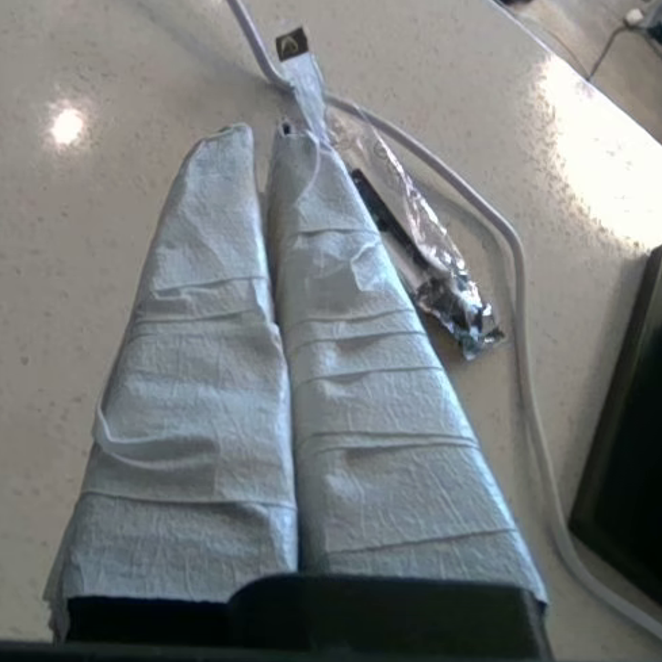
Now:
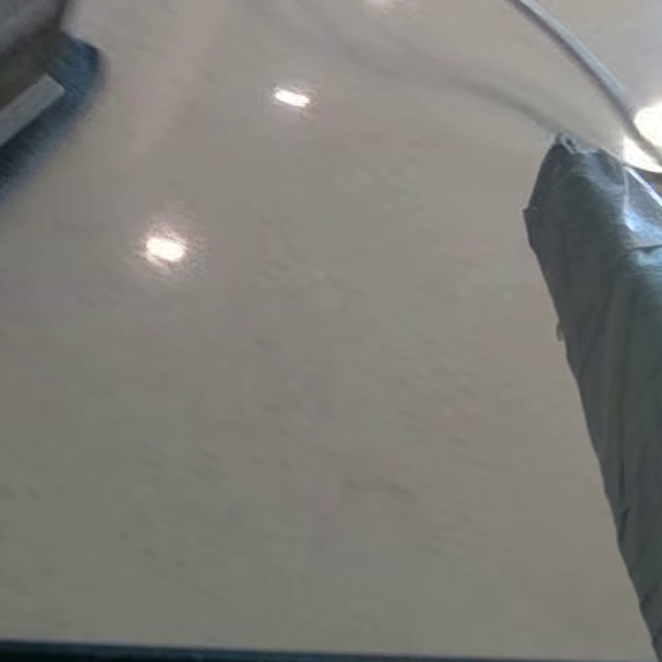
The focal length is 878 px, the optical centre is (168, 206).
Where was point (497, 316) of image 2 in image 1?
[20, 196]
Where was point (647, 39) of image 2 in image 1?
out of view
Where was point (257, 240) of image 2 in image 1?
out of view
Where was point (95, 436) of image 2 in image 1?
out of view
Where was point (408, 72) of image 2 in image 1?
out of view
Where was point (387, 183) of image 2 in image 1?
out of view
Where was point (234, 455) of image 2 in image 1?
out of view
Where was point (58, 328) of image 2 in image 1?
out of view
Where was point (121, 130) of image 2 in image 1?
out of view
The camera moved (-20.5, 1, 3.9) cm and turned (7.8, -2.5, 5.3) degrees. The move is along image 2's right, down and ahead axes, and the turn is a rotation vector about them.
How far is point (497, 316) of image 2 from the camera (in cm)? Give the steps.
In image 1: (20, 196)
Lens distortion: small
Corrected for the turn = (20, 196) rotated by (-7.8, 2.5, -5.3) degrees = (63, 328)
Parallax in x = 63 - 497 = -434 px
Pixels from centre = 63 - 168 = -105 px
Depth = (focal length * move right - pixels from centre * move ahead) / parallax = (878 * (-20.5) - (-105) * 3.9) / (-434) = (-17999 - (-409.5)) / (-434) = -17589.5 / (-434) = 40.5 cm
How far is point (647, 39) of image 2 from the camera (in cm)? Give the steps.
In image 1: out of view, so can't triangulate
Depth ≈ 59.0 cm
